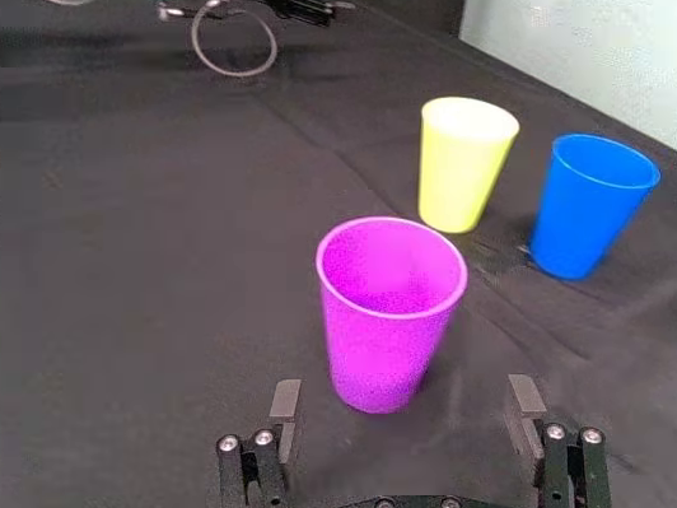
Q1. The purple cup at (391, 275) or the yellow-green cup at (453, 147): which one is farther away from the camera?
[A] the purple cup
[B] the yellow-green cup
A1. [B] the yellow-green cup

Q2. Grasp planning: width of the yellow-green cup at (453, 147)?
[A] 0.08 m
[B] 0.04 m
[C] 0.05 m
A2. [C] 0.05 m

Q3. How long is the blue cup at (610, 169) in actual size?
[A] 0.02 m
[B] 0.05 m
[C] 0.09 m
[D] 0.03 m
A3. [C] 0.09 m

Q4. Judging by the image, how wide do you think the purple cup at (391, 275) is?
[A] 0.01 m
[B] 0.06 m
[C] 0.03 m
[D] 0.11 m
A4. [B] 0.06 m

Q5. Estimate the physical length of the yellow-green cup at (453, 147) from the picture.
[A] 0.21 m
[B] 0.09 m
A5. [B] 0.09 m

